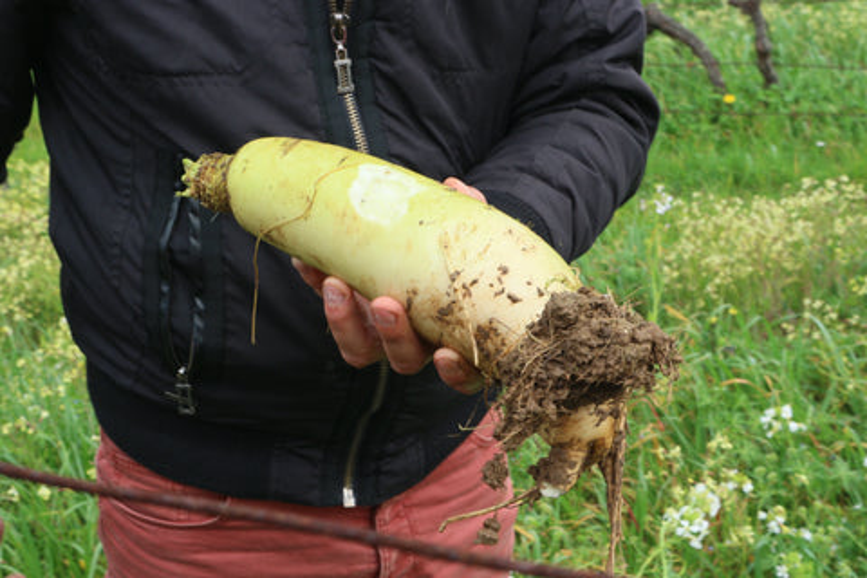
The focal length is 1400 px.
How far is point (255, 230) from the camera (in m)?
1.119
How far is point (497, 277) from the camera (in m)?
1.053
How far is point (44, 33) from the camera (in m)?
1.139
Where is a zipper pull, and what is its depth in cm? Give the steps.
Location: (342, 53)
Opposite edges: (336, 13), (345, 93)
Apparent span = sqrt((345 - 336)**2 + (93 - 13)**2) = 81 px
Real span ~ 6.3 cm
Distance = focal length * real span / apparent span = 1400 * 6.3 / 81 = 108.9 cm
